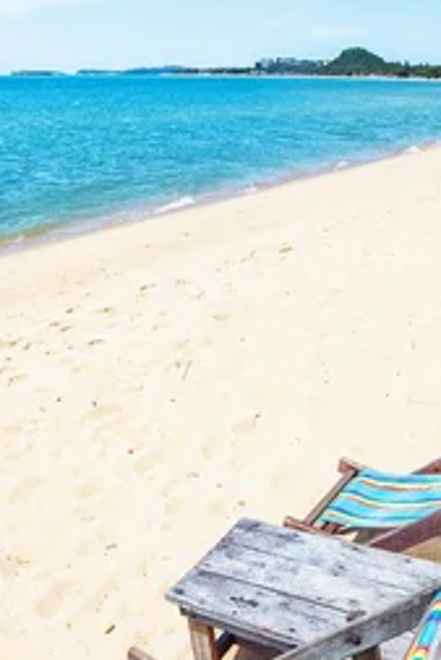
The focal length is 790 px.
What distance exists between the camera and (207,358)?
25.8 feet

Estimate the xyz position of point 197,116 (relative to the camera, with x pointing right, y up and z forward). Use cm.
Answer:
(-213, 1834, 7017)

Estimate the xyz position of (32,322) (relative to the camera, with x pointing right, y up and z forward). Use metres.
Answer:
(-2.44, 0.09, 10.19)

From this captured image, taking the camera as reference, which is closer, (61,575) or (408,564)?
(408,564)

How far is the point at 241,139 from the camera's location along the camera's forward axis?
42494 millimetres

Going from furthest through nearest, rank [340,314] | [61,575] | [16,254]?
[16,254]
[340,314]
[61,575]

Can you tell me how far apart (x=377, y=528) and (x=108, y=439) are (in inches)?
107

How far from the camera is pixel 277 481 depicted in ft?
18.2

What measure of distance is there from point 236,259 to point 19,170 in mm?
19475

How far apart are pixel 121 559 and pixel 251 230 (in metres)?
12.1

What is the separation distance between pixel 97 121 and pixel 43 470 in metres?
62.3

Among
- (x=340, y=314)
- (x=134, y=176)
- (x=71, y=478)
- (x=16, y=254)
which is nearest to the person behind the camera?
(x=71, y=478)

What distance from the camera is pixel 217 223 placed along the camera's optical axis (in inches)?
701

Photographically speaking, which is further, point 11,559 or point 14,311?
point 14,311

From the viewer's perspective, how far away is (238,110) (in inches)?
3067

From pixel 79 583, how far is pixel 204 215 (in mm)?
15176

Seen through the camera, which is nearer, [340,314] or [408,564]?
[408,564]

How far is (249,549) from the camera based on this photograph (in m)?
3.90

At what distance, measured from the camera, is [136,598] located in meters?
4.47

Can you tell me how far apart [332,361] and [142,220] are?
12.7 meters

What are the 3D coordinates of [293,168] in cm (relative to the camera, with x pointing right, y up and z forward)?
(260, 577, 2925)

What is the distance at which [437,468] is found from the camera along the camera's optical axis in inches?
186

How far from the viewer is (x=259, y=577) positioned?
3676 mm
